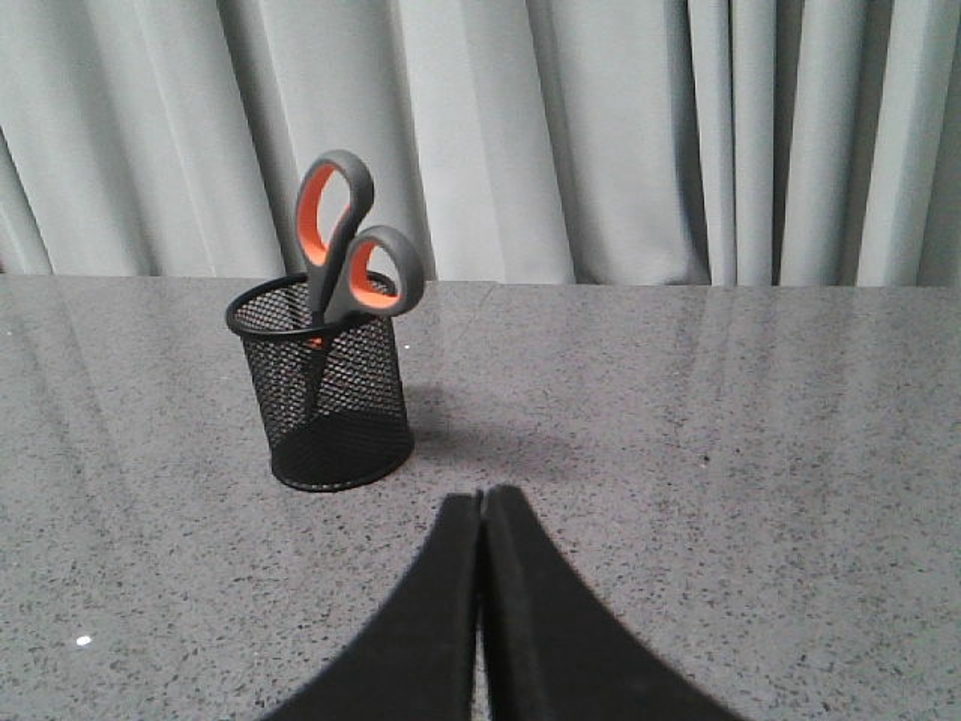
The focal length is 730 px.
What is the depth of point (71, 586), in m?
0.344
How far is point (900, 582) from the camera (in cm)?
30.5
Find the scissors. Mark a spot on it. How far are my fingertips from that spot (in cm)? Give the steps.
Where the fingertips would meet: at (490, 544), depth ≈ 11.7 cm
Scissors: at (341, 289), depth ≈ 35.0 cm
Ahead = object depth − fingertip depth = 35.0 − 11.7 = 23.3 cm
Right of the fingertips ≈ -7.0 cm
Down from the fingertips ≈ -5.8 cm
Straight-line distance = √(ahead² + right² + down²) = √(23.3² + (-7.0)² + (-5.8)²) = 25.0 cm
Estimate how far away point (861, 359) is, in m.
0.477
